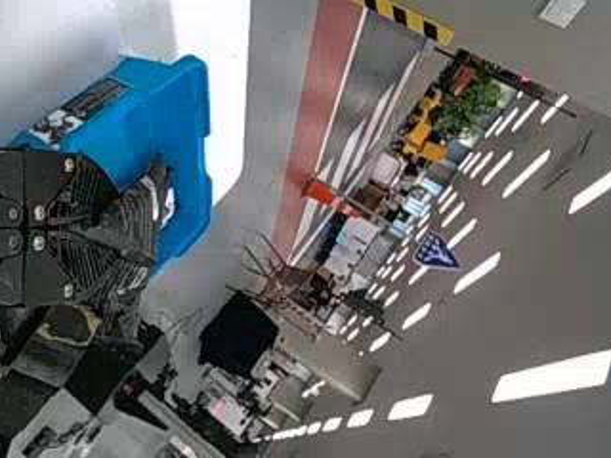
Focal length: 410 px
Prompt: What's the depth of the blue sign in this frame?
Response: 4.49 m

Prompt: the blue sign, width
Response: 0.36 m

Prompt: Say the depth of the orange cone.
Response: 5.01 m

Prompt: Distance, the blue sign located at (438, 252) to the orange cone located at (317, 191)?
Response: 1.51 m

